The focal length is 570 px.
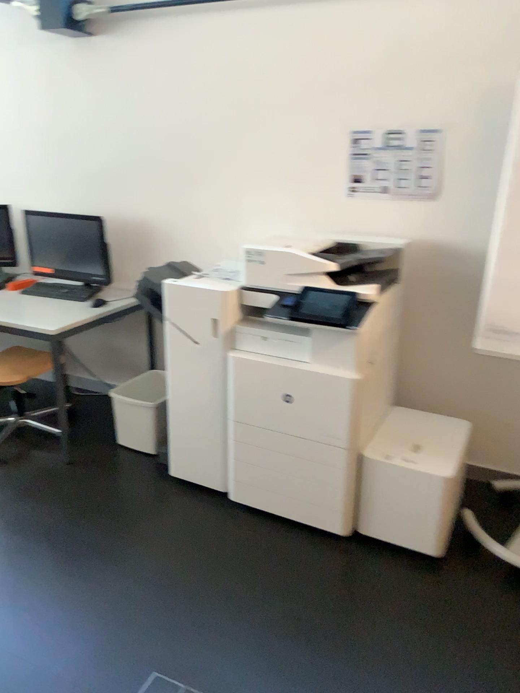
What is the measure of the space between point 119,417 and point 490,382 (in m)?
2.05

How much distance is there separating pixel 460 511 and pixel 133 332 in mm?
2157

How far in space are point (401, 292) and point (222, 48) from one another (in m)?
1.53

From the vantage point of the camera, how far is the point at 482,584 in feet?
7.19

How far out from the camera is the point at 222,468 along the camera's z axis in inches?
104

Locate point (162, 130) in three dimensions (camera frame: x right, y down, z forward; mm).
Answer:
(-523, -1133, 3113)

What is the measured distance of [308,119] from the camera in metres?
2.73

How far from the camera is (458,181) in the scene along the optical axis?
251 centimetres

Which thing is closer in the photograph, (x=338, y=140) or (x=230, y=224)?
(x=338, y=140)

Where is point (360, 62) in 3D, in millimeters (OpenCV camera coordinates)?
(450, -1230, 2553)

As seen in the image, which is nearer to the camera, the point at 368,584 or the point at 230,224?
the point at 368,584

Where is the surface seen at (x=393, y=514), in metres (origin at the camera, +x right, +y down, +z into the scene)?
(0.53, 0.70, 2.28)

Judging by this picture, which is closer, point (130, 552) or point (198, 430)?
point (130, 552)

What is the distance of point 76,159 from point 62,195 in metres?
0.25

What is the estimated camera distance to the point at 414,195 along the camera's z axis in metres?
2.61

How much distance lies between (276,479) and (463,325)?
1.12 metres

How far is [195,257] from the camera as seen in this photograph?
323cm

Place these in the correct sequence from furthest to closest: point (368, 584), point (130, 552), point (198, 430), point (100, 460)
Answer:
point (100, 460) → point (198, 430) → point (130, 552) → point (368, 584)

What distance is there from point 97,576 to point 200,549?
41 cm

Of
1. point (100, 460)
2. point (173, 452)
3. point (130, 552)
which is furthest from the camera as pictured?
point (100, 460)

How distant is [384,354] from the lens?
88.0 inches

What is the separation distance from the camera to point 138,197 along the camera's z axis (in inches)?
130

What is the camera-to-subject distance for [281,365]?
2279 millimetres
